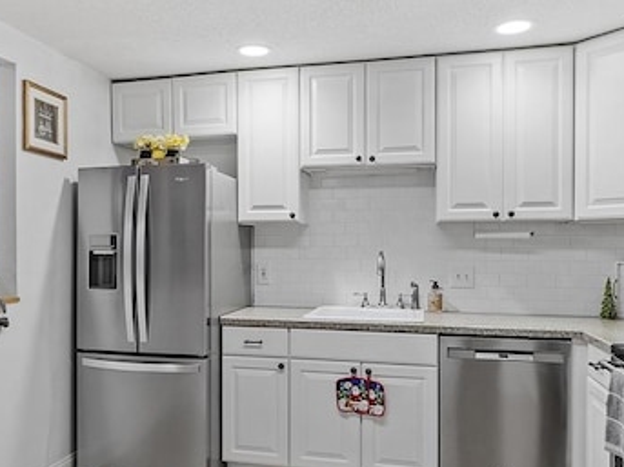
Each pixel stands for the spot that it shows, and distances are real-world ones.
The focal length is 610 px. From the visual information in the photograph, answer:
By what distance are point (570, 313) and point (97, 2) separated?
2.95m

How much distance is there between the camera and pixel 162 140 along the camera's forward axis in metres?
3.35

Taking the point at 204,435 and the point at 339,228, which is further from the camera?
the point at 339,228

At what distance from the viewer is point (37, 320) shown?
121 inches

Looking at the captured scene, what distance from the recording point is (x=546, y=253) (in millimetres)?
3567

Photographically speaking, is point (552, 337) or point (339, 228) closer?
point (552, 337)

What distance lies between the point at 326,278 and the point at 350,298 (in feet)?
0.64

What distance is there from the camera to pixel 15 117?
291cm

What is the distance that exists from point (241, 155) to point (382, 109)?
34.1 inches

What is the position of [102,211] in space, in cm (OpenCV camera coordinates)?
(-113, -12, 324)

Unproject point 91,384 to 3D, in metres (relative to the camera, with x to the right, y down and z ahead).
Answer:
(-1.20, 0.82, 3.25)

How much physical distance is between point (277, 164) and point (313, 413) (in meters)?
1.42

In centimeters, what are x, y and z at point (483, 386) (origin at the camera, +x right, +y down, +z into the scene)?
(83, 75, 300)

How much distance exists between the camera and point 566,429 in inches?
115

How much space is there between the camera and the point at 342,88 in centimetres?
350

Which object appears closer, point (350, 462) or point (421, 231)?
point (350, 462)

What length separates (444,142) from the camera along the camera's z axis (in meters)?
3.39

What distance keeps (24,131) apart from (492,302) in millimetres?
2718

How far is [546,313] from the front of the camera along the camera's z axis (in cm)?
355

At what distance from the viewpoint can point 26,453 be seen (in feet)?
9.72

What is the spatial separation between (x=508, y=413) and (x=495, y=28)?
1870 mm
